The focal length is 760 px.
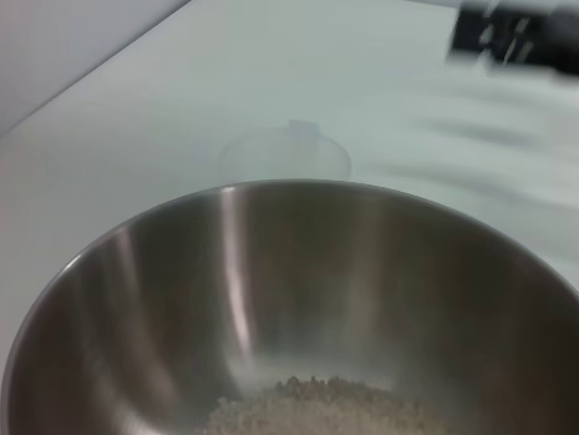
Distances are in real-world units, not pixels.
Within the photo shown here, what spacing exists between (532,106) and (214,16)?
312 millimetres

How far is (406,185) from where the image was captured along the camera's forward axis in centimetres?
51.6

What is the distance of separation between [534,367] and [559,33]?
0.21 metres

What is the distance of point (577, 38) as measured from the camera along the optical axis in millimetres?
436

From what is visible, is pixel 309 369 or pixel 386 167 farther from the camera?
pixel 386 167

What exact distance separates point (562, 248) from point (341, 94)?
225mm

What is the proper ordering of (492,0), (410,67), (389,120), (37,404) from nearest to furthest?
(37,404) < (389,120) < (410,67) < (492,0)

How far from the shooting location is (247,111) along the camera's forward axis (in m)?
0.59

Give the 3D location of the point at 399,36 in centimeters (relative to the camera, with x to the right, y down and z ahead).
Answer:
(10.1, -16.8, 70.6)

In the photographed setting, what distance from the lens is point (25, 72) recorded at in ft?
1.83

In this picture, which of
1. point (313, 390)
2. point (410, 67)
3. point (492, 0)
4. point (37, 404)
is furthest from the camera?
point (492, 0)

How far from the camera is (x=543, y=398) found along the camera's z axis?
12.67 inches

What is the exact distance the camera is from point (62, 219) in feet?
1.56

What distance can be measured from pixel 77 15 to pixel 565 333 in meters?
0.45

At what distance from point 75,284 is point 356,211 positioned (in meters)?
0.14

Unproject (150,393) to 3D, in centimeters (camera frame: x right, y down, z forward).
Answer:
(-6.3, 8.0, 34.4)

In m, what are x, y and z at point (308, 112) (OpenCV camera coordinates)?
(0.015, -0.082, 0.592)

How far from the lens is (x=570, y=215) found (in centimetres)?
49.4

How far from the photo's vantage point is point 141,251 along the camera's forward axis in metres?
0.34

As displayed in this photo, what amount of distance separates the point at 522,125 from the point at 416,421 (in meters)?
0.30

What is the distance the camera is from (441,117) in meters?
0.59

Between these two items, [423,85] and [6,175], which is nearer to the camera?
[6,175]
